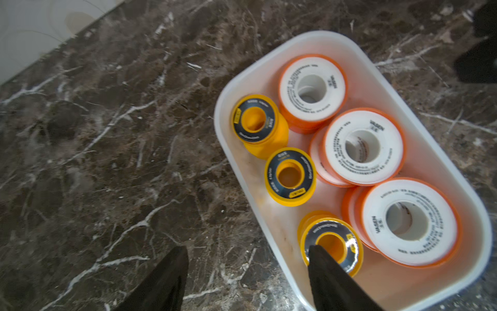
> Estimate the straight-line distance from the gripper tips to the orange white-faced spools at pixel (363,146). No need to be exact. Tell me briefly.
The orange white-faced spools at pixel (363,146) sits 16 centimeters from the gripper's fingertips.
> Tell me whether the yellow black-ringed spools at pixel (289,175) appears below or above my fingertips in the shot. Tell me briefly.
The yellow black-ringed spools at pixel (289,175) appears above the fingertips in the shot.
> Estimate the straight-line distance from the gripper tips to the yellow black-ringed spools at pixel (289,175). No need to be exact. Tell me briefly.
The yellow black-ringed spools at pixel (289,175) sits 12 centimeters from the gripper's fingertips.
